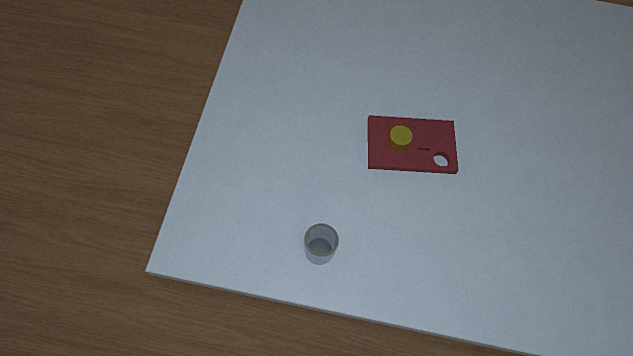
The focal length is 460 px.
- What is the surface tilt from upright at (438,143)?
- about 90 degrees
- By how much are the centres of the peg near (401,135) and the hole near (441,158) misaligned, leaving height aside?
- about 9.4 cm
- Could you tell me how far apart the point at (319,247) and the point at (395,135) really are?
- about 26.9 cm
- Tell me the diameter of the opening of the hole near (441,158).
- about 3.4 cm
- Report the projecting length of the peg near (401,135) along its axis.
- about 2.7 cm
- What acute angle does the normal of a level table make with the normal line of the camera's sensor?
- about 25 degrees
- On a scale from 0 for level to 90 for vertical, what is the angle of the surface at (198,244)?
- about 0 degrees
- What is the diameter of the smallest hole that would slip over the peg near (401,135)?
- about 4.6 cm
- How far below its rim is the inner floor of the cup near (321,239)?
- about 6.3 cm
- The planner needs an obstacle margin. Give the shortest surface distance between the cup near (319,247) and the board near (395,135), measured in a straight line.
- about 16.9 cm
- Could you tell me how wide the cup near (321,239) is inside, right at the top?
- about 5.0 cm
